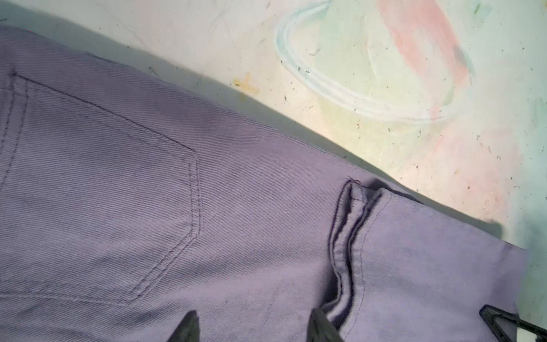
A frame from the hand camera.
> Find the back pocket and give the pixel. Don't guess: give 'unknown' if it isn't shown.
(89, 188)
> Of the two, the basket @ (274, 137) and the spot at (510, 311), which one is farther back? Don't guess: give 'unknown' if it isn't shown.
unknown
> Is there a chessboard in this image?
no
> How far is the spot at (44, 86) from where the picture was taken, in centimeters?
13.8 cm
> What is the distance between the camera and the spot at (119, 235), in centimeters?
15.4 cm
